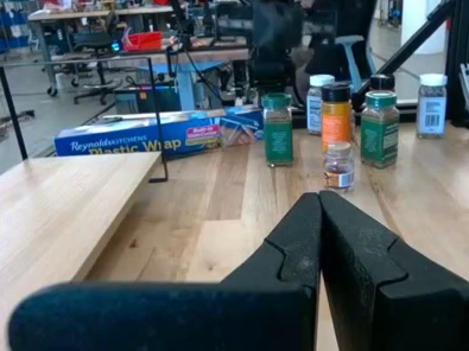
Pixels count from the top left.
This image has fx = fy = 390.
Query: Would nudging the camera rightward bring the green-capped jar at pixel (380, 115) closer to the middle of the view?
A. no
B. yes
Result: B. yes
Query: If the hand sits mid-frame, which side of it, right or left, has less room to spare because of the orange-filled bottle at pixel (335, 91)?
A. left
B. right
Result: B. right
